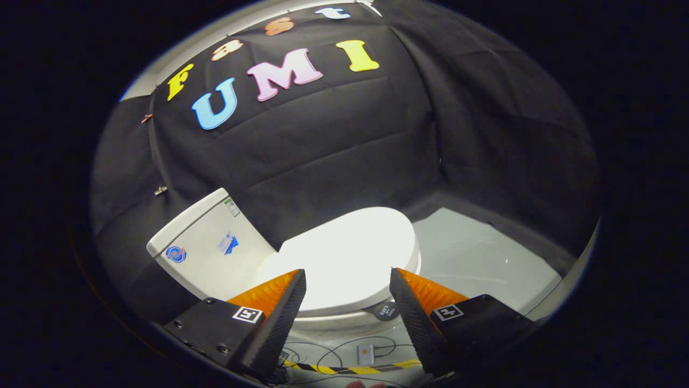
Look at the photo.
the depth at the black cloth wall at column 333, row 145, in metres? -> 0.761 metres
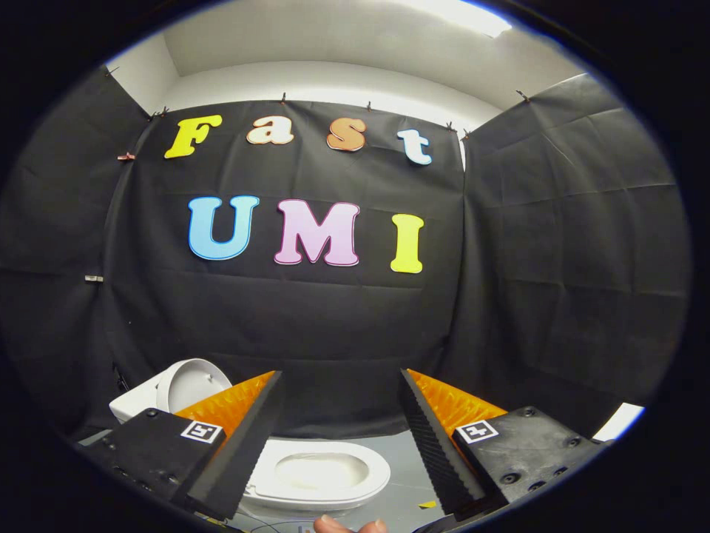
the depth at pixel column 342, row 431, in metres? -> 0.885 metres
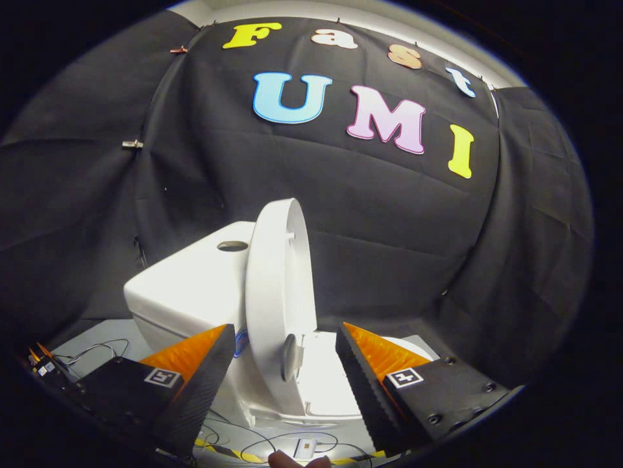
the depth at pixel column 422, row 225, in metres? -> 0.809 metres
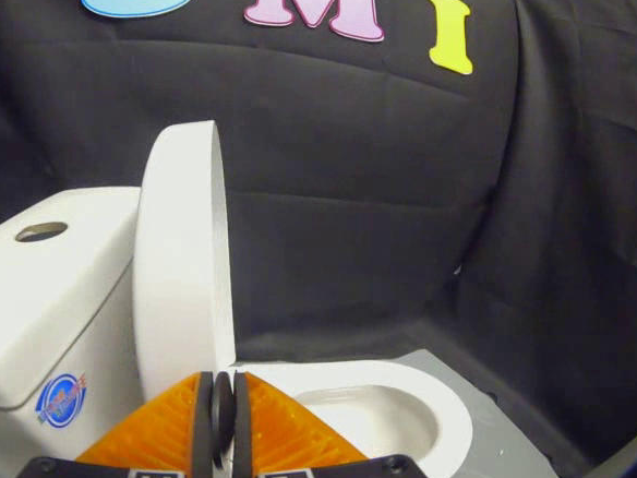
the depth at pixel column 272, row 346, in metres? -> 0.973 metres
